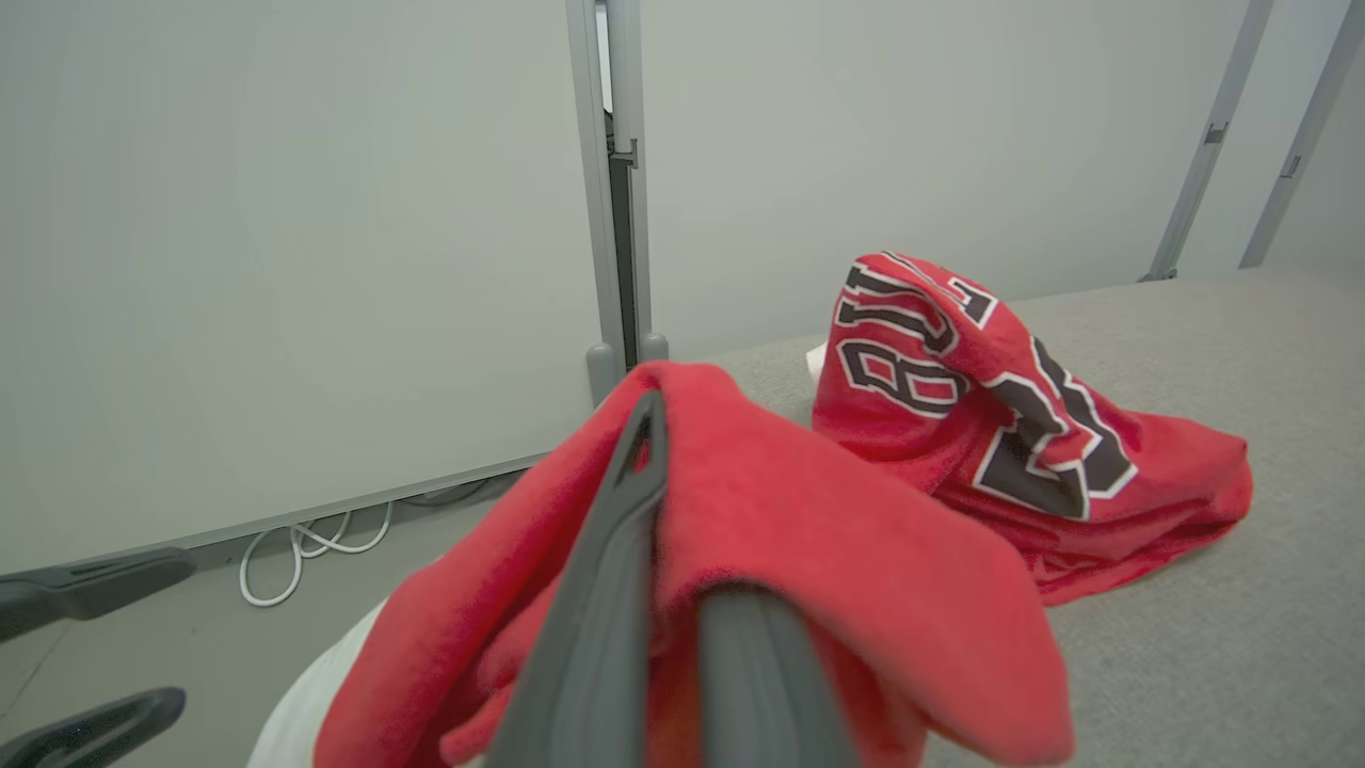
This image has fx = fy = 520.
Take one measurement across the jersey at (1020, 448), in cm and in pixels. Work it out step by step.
Real size ≈ 19.2 cm
Edges: (829, 335), (1191, 550)
Size in the image = √((1191 − 829)² + (550 − 335)²) = 421 px
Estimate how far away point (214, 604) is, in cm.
65.4
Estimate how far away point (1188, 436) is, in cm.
21.6
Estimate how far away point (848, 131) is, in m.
0.698
